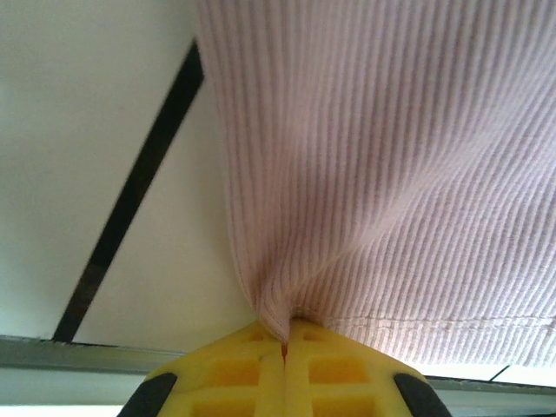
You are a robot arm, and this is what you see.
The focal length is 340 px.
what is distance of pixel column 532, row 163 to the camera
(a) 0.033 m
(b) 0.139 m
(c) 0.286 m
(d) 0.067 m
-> d
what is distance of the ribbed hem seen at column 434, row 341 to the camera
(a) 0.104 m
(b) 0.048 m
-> a
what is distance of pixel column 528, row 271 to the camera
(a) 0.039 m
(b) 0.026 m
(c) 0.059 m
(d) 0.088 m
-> d
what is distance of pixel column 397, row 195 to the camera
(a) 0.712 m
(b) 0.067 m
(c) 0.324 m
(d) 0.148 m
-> b
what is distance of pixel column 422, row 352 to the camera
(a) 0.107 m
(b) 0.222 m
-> a
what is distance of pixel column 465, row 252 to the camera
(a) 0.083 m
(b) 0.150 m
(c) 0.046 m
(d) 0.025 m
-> a
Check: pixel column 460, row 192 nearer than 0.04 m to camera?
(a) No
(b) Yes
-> a
